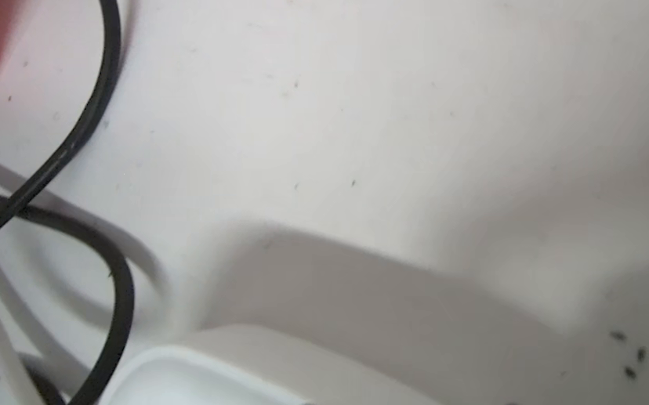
Tell me the distance from the viewpoint to point (309, 45). Give it in metres.
about 0.142 meters
how much further back is point (223, 28) compared to point (537, 310)
Give it in metres.
about 0.044 meters
How far is point (516, 179) from me, looking through this camera? Give it in metres.
about 0.114 meters
How far away from the viewer does point (161, 43) sit? Give it in metres.
about 0.171 meters
